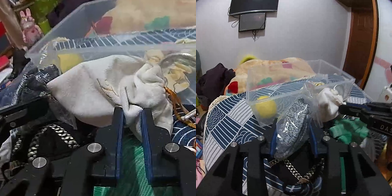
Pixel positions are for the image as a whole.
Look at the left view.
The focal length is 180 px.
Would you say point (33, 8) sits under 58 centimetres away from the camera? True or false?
False

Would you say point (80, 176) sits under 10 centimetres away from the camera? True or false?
True

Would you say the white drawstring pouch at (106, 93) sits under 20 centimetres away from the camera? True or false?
True

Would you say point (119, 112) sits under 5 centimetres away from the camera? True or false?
False

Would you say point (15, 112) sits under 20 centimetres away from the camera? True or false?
True

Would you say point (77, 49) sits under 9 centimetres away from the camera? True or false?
False

